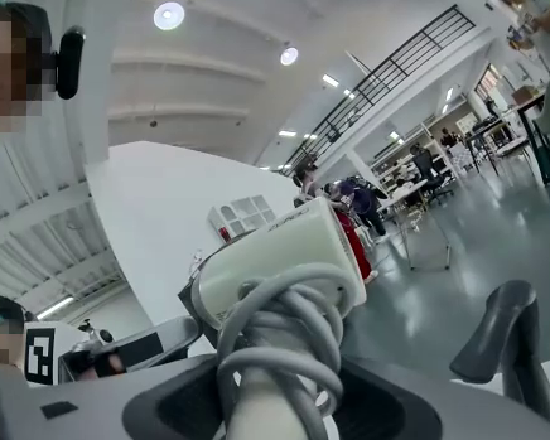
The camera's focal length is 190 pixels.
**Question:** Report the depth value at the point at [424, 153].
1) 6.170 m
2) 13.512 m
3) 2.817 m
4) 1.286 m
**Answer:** 3

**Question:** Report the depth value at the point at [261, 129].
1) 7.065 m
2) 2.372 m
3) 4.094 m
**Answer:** 1

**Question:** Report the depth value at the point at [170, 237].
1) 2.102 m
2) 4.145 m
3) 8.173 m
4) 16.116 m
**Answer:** 1

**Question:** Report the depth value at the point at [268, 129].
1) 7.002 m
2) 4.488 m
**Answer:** 1

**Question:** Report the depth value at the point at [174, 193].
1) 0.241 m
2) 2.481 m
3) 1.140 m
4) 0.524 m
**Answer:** 2

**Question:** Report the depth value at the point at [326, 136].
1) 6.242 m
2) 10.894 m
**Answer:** 1

